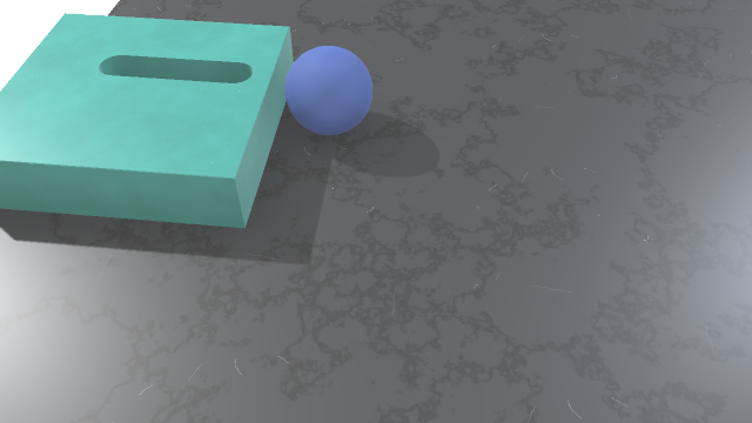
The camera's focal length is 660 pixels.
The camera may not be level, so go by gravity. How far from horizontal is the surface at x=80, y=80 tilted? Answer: 0 deg
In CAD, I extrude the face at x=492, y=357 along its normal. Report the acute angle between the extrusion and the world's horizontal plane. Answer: 90 deg
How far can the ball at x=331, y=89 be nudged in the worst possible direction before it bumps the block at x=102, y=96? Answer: 9 millimetres
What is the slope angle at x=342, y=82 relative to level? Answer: 47 deg
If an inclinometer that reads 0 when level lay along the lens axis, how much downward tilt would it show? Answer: 47 deg
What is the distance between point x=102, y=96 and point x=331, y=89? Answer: 165 millimetres
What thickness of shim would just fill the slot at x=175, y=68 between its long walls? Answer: 27 millimetres
